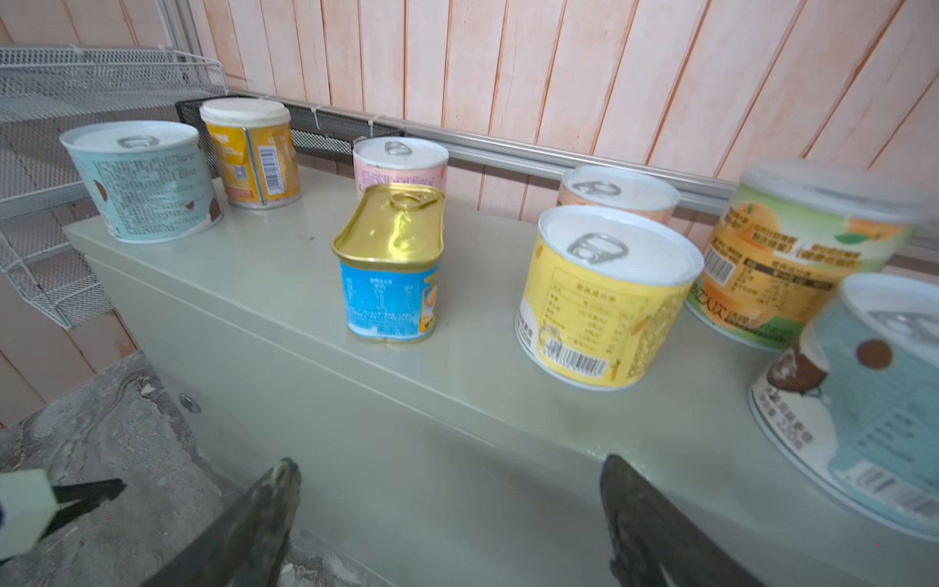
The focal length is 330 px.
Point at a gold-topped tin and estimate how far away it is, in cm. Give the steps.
Position in the image: (389, 264)
Endpoints: (339, 259), (436, 263)
Span in pixels = √((436 − 339)² + (263 − 259)²) = 97 px
Real span ≈ 4.5 cm
Distance from the camera = focal length × real span / span in pixels = 330 × 4.5 / 97 = 15.3 cm
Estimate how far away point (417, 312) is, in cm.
17.0
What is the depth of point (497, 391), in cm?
16.1
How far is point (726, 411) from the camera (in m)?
0.16
